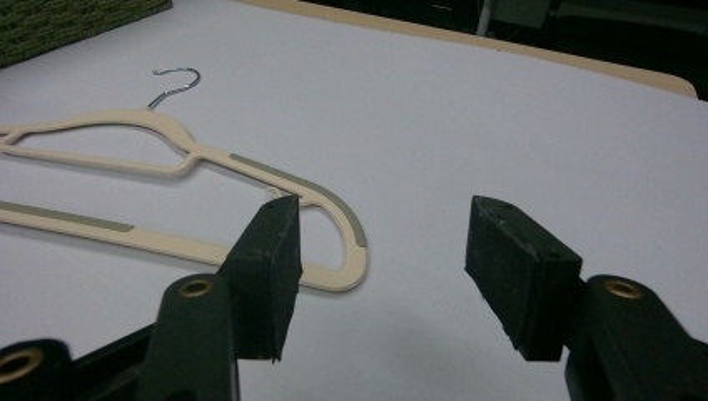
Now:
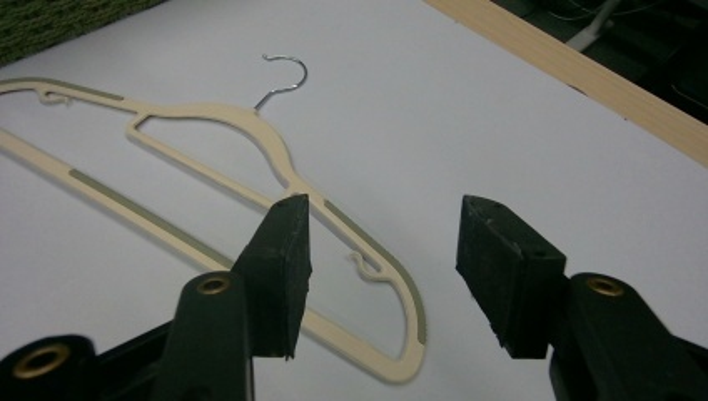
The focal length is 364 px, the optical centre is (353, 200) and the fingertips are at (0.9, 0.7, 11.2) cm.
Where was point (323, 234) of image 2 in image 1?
[229, 183]
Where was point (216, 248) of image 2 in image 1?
[111, 219]
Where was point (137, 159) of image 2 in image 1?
[11, 170]
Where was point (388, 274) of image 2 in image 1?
[311, 198]
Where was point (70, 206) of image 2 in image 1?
out of view
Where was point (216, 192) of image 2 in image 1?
[106, 177]
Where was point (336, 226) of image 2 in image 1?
[246, 173]
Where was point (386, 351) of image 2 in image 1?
[327, 266]
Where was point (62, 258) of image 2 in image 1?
out of view
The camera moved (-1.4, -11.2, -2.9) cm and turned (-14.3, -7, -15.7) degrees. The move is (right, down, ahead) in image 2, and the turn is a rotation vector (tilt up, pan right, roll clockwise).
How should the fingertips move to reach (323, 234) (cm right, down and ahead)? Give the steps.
Match in image 1: (229, 183)
Lens distortion: small
With the camera's turn undone = (229, 183) rotated by (14.3, 7, 15.7) degrees = (293, 64)
Parallax in y = 64 − 234 = -170 px
Pixels from centre = 64 − 200 = -136 px
Depth = (focal length × move down − pixels from centre × move ahead) ÷ parallax = (364 × (-11.2) − (-136) × (-2.9)) ÷ (-170) = (-4076.8 − 394.4) ÷ (-170) = -4471.2 ÷ (-170) = 26.3 cm
Right of the camera = (x − centre x) × depth ÷ focal length = (323 − 353) × 26.3 ÷ 364 = -2.2 cm
Down from the camera = (y − centre y) × depth ÷ focal length = (234 − 200) × 26.3 ÷ 364 = 2.5 cm
From the fingertips = (right, down, depth) − fingertips = (-2.2, 2.5, 26.3) − (0.9, 0.7, 11.2) = (-3.1, 1.8, 15.1) cm
Between the fingers? no
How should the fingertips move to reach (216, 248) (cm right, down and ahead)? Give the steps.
Match in image 1: (111, 219)
Lens distortion: small
With the camera's turn undone = (111, 219) rotated by (14.3, 7, 15.7) degrees = (178, 71)
Parallax in y = 71 − 248 = -177 px
Pixels from centre = 71 − 200 = -129 px
Depth = (focal length × move down − pixels from centre × move ahead) ÷ parallax = (364 × (-11.2) − (-129) × (-2.9)) ÷ (-177) = (-4076.8 − 374.1) ÷ (-177) = -4450.9 ÷ (-177) = 25.1 cm
Right of the camera = (x − centre x) × depth ÷ focal length = (216 − 353) × 25.1 ÷ 364 = -9.4 cm
Down from the camera = (y − centre y) × depth ÷ focal length = (248 − 200) × 25.1 ÷ 364 = 3.3 cm
From the fingertips = (right, down, depth) − fingertips = (-9.4, 3.3, 25.1) − (0.9, 0.7, 11.2) = (-10.3, 2.6, 13.9) cm
Between the fingers? no
